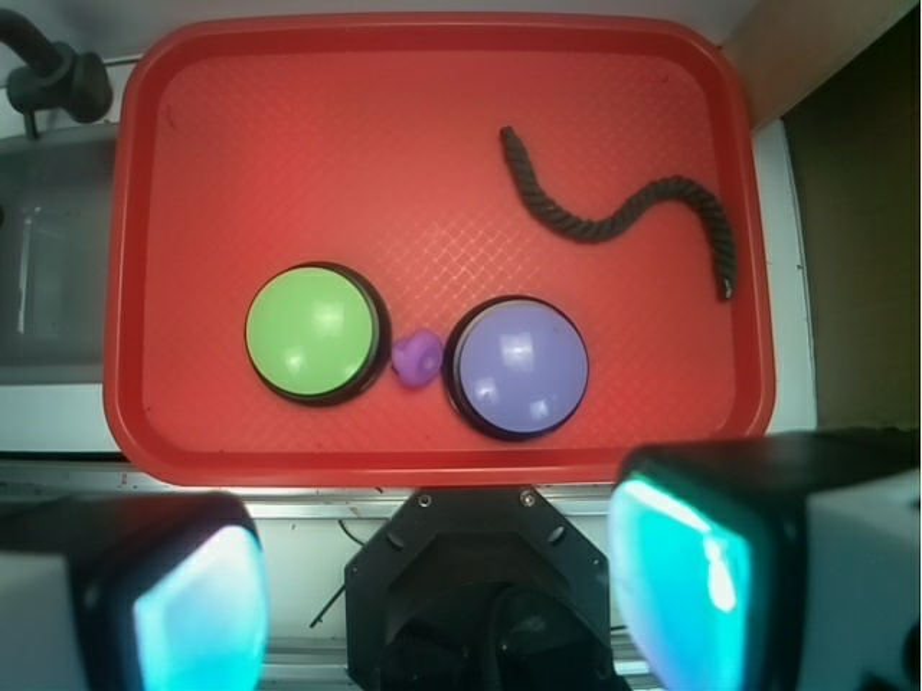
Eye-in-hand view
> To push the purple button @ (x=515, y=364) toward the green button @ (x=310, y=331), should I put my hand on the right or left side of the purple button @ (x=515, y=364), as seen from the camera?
Right
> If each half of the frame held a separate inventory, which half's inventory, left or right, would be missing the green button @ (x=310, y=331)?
Right
